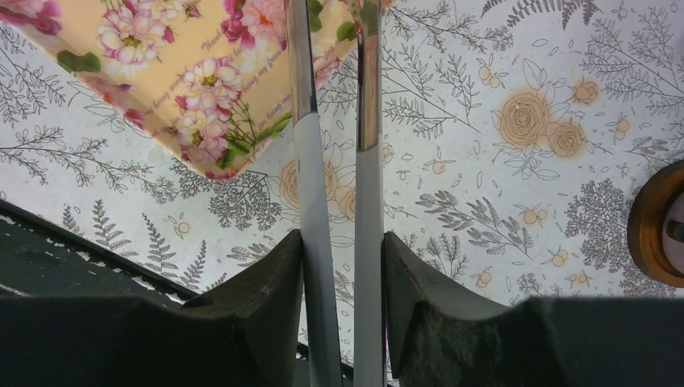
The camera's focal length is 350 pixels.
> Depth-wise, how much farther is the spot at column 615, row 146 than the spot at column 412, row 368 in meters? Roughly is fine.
about 0.20 metres
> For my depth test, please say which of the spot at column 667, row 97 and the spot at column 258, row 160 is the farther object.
the spot at column 667, row 97
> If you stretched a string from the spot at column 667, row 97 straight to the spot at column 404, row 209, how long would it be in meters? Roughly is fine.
about 0.24 metres
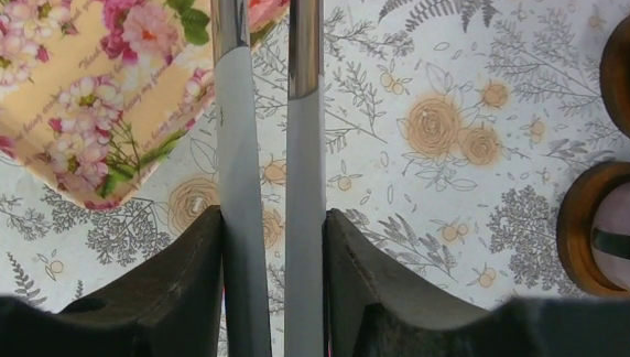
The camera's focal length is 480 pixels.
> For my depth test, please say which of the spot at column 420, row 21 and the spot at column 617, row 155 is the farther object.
the spot at column 617, row 155
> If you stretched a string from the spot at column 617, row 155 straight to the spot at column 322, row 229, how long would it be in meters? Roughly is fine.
about 0.35 metres
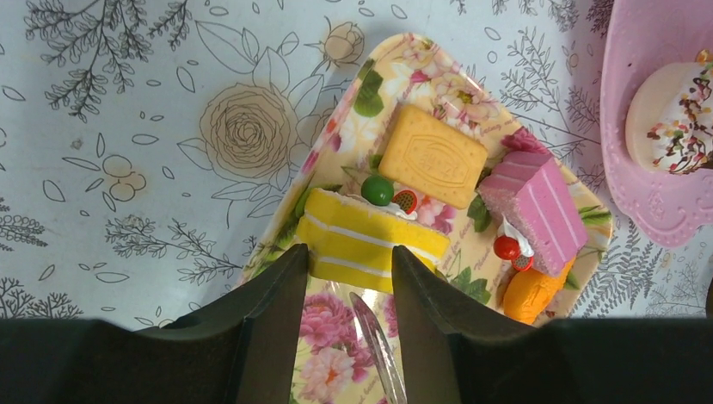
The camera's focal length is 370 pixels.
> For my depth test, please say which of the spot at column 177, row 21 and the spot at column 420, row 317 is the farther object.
the spot at column 177, row 21
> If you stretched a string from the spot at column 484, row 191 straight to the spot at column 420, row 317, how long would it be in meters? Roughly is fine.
about 0.13 metres
